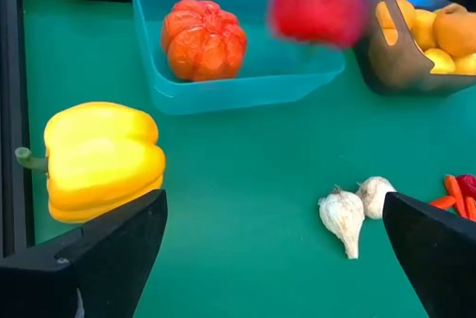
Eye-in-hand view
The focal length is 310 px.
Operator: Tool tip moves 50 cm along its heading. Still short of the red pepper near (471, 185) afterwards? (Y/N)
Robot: N
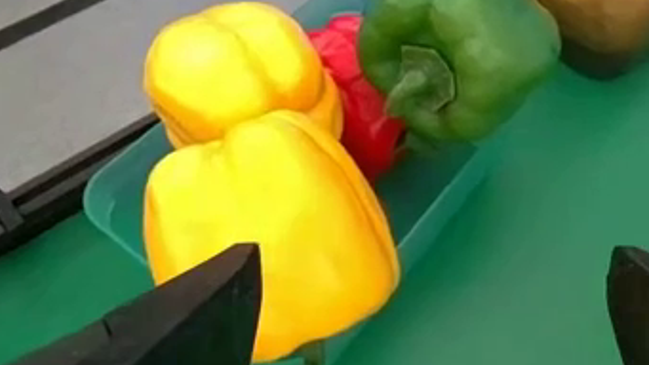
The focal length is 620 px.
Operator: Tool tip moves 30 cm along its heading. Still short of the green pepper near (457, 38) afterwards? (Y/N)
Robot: N
